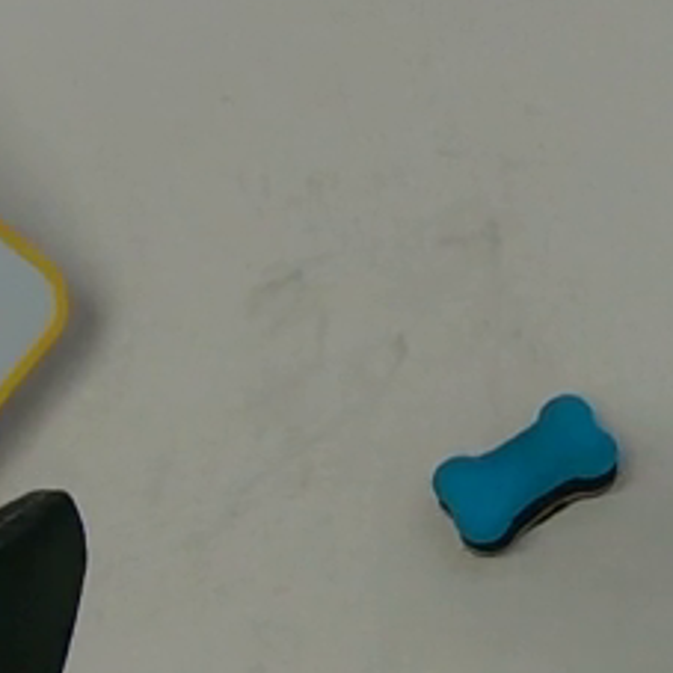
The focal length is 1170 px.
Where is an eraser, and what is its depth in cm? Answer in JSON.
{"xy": [526, 478], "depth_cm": 45.5}
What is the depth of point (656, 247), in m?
0.52
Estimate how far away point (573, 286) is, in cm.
51.6
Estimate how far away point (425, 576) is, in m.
0.46
